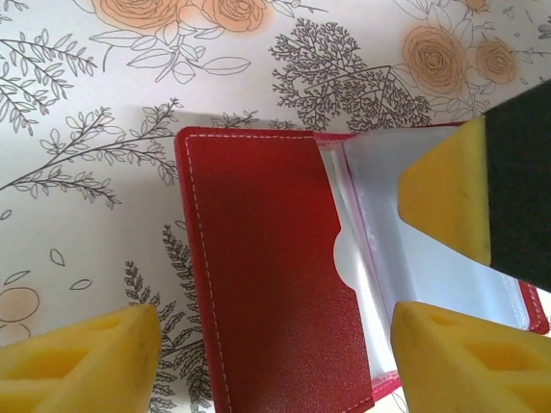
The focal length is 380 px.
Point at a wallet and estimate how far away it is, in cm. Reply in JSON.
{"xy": [305, 254], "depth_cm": 13.1}
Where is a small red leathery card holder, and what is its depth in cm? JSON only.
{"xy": [286, 340], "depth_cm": 12.0}
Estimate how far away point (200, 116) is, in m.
0.152
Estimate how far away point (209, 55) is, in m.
0.159
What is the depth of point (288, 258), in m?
0.128
